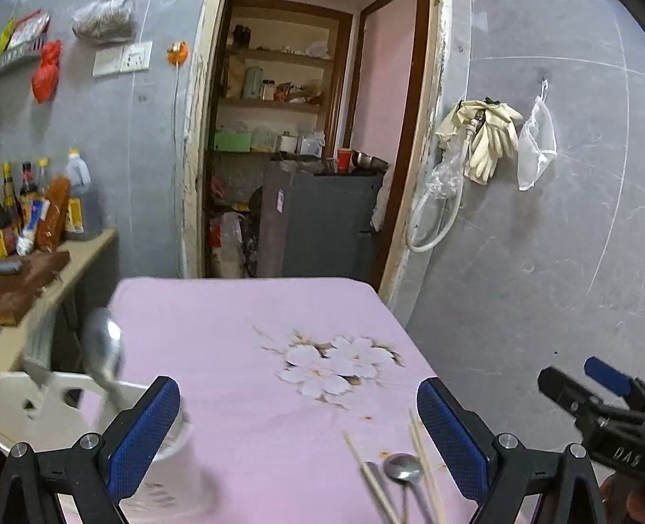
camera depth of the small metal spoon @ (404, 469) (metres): 0.237
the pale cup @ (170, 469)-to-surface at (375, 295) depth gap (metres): 0.446
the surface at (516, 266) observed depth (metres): 0.675
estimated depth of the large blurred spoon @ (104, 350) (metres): 0.149
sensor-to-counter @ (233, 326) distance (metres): 0.415
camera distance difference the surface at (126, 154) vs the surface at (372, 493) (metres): 0.413
